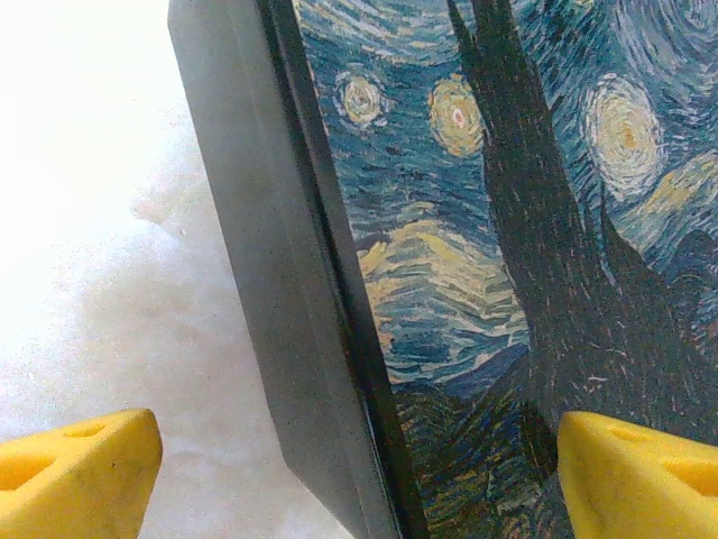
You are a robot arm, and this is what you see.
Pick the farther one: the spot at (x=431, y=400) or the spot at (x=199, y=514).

The spot at (x=199, y=514)

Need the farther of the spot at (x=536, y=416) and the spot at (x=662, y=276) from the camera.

The spot at (x=662, y=276)

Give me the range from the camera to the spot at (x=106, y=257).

0.133 metres

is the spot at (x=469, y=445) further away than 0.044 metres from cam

Yes

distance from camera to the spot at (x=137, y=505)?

0.086 metres

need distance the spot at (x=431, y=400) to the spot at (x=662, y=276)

0.078 metres

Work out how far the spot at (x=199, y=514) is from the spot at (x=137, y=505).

0.063 metres

